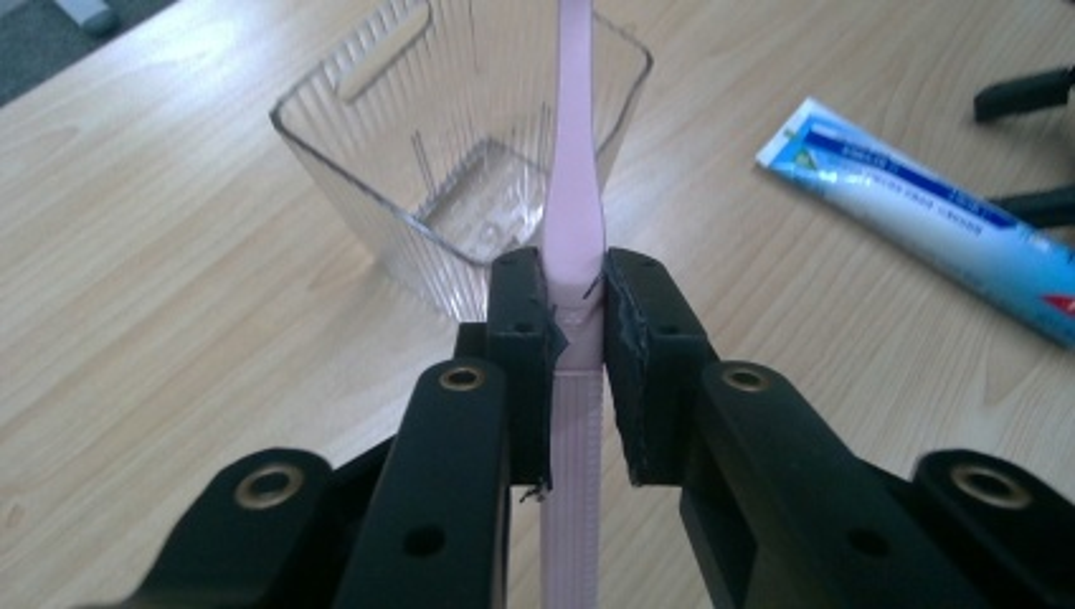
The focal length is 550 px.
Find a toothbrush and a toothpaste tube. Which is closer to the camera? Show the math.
Toothbrush: at (571, 237), depth ≈ 9.8 cm
Toothpaste tube: at (954, 229), depth ≈ 27.4 cm
Depths: 9.8 < 27.4
Answer: toothbrush
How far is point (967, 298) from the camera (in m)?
0.292
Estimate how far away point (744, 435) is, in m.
0.065
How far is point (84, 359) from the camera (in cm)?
26.4
